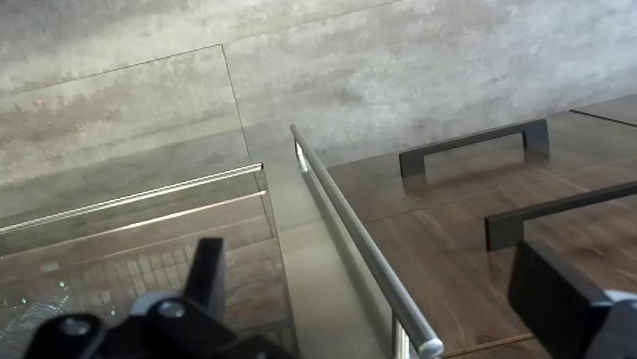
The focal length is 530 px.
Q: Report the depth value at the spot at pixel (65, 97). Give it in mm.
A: Around 928 millimetres.
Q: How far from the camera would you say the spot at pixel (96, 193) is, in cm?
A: The camera is 98.3 centimetres from the spot at pixel (96, 193).
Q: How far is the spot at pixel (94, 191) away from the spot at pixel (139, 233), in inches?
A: Best guess: 10.5 inches.
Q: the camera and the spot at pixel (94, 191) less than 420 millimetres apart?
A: Nope.
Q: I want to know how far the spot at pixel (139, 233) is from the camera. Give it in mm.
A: Somewhere near 774 millimetres.
